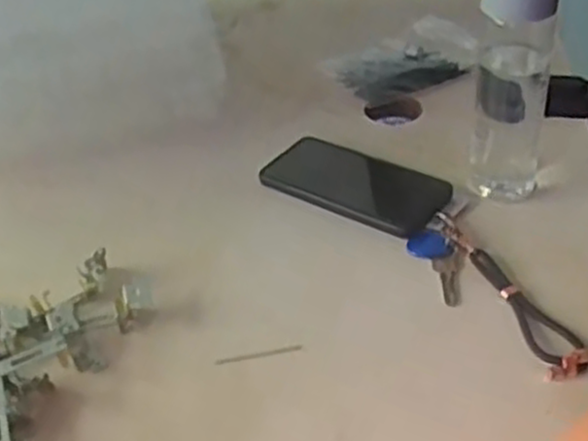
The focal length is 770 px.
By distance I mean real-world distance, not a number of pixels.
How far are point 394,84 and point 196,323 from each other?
38.2 cm

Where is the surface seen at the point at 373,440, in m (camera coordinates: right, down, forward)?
(0.050, 0.138, 0.470)

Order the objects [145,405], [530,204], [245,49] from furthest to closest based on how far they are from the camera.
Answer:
[245,49]
[530,204]
[145,405]

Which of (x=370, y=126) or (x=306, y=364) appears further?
(x=370, y=126)

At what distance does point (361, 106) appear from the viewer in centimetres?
81.7

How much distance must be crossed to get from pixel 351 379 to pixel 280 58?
0.502 metres

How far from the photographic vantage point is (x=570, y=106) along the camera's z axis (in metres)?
0.752

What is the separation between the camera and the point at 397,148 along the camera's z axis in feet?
2.402

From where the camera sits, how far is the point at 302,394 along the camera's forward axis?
1.663 feet

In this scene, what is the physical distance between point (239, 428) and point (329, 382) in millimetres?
69

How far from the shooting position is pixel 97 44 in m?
0.704

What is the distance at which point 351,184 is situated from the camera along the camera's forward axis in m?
0.670

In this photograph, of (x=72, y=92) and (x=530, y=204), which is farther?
(x=72, y=92)

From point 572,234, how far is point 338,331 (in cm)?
21.8

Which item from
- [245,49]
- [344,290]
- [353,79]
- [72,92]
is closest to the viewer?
[344,290]

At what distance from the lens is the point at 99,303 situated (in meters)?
0.601

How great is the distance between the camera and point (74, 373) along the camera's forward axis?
54.8 centimetres

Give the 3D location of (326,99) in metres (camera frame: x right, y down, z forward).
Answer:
(0.036, -0.130, 0.836)

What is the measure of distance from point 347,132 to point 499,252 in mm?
225

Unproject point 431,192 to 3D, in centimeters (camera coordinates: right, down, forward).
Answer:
(11.8, -2.4, 64.9)

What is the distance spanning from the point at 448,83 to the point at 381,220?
0.861 ft

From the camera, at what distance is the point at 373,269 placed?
60.8cm

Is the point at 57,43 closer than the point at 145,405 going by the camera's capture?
No
